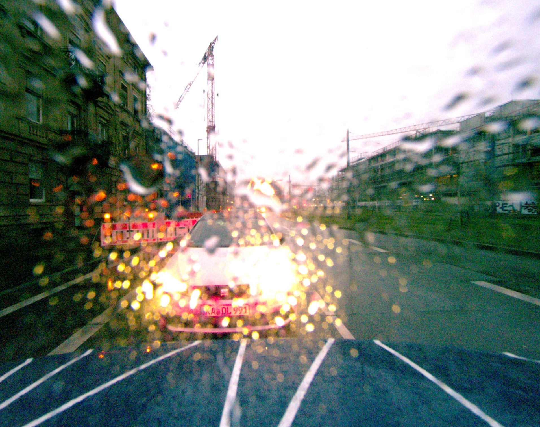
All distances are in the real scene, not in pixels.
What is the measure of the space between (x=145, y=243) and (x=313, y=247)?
693 centimetres

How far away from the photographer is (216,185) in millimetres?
35264

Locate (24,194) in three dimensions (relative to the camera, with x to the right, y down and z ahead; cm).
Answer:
(-1031, -79, 980)

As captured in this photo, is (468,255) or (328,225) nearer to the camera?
(468,255)

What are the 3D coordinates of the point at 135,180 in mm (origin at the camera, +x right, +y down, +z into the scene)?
(-11383, -2804, 20563)

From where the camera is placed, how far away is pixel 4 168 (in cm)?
893

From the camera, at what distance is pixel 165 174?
23.5 metres

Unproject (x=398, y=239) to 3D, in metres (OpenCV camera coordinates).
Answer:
(5.46, 1.10, 11.79)

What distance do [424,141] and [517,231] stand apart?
69.7m

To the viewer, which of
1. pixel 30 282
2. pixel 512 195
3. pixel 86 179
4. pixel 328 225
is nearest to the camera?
pixel 30 282

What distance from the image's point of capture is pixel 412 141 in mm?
76174

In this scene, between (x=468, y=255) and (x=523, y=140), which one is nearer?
(x=468, y=255)

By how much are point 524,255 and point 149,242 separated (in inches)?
485

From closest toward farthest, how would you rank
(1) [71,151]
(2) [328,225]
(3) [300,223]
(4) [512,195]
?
(1) [71,151]
(2) [328,225]
(3) [300,223]
(4) [512,195]

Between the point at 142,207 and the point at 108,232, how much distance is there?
1339cm

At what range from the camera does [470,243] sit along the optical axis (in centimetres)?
999

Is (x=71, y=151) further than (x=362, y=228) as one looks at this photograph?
No

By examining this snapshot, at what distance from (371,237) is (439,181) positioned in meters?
67.4

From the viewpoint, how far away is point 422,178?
70759mm

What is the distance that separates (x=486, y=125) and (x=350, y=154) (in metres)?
41.0

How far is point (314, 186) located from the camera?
4328 centimetres

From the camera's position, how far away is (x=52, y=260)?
7.72m

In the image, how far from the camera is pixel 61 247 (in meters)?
9.71
